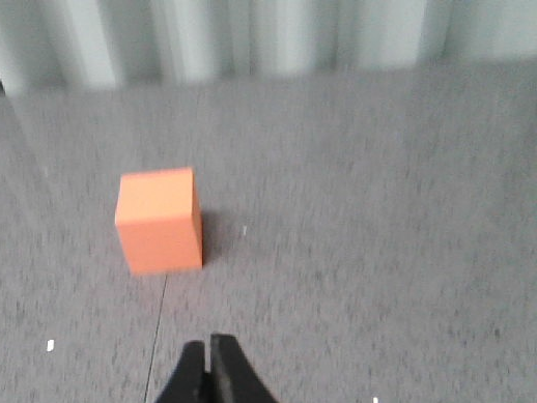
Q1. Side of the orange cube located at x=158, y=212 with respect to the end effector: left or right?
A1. Left.

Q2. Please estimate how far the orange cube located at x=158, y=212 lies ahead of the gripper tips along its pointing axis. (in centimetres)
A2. Around 27.5 cm.

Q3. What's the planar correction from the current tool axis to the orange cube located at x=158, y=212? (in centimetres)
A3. Left: 3.9 cm / down: 5.0 cm.

